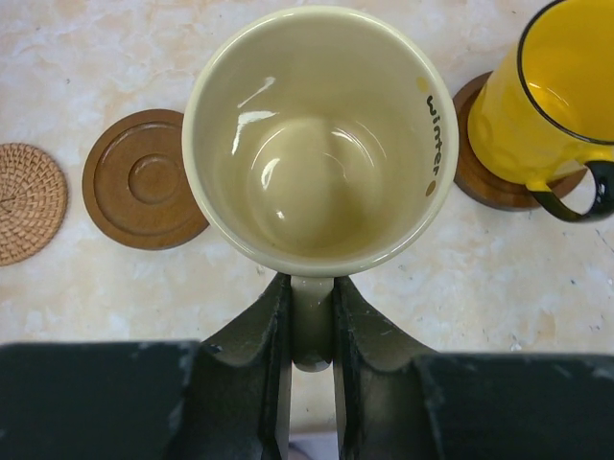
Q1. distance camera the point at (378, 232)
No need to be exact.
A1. 125 millimetres.

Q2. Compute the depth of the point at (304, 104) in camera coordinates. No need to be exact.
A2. 134 millimetres.

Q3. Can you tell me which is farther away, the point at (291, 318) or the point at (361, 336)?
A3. The point at (291, 318).

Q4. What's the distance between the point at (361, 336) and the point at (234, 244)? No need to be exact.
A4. 40 millimetres.

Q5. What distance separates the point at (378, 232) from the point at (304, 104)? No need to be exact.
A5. 53 millimetres.

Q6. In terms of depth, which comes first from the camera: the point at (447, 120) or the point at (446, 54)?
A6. The point at (447, 120).

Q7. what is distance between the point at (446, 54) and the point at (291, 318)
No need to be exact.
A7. 275 millimetres.

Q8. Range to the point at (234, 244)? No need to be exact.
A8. 97 millimetres.

